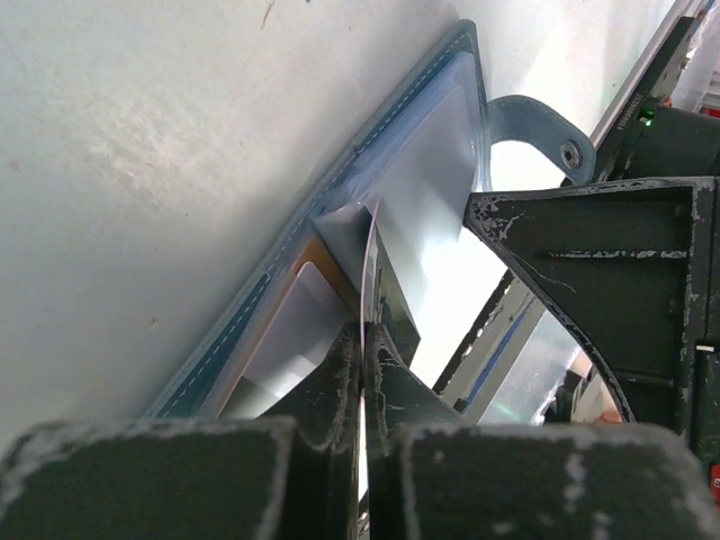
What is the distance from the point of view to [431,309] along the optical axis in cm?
22.3

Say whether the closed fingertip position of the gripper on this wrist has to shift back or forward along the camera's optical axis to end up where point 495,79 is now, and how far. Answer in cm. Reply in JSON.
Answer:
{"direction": "forward", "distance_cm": 3.4}

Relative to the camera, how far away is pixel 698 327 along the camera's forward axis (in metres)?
0.135

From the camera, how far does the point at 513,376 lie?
0.429 meters

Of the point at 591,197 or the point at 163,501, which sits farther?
the point at 591,197

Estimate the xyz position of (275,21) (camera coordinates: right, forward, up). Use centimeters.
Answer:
(-1.8, 10.1, 5.2)

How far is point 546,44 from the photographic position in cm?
20.6

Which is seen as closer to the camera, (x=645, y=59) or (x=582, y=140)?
(x=582, y=140)

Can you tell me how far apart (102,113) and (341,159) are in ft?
0.207

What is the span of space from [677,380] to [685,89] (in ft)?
1.607

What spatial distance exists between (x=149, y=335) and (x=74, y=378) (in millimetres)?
17

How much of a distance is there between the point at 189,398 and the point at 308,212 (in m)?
0.057

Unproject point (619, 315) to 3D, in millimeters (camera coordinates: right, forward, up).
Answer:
(83, 152, -15)

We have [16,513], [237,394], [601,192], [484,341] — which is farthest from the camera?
[484,341]

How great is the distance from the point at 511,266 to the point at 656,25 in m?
0.270

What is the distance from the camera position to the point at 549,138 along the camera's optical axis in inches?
6.96

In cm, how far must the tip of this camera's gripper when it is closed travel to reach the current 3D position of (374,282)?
1.5

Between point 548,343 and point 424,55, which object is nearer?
point 424,55

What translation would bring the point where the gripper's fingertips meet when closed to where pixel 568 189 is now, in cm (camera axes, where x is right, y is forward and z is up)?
(7.1, 1.6, 4.6)

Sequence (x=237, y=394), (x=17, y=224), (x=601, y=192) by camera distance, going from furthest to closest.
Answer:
(x=601, y=192)
(x=237, y=394)
(x=17, y=224)

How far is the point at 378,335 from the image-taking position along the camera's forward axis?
0.125 m

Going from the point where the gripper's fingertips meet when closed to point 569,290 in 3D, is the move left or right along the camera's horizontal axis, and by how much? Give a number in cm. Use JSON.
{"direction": "right", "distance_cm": 7.0}

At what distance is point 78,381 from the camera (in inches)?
4.01

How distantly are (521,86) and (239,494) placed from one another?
21.0cm

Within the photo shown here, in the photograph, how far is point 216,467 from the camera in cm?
3.2

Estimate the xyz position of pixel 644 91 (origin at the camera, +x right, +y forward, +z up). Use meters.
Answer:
(0.205, 0.344, 0.129)

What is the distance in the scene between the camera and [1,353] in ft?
0.287
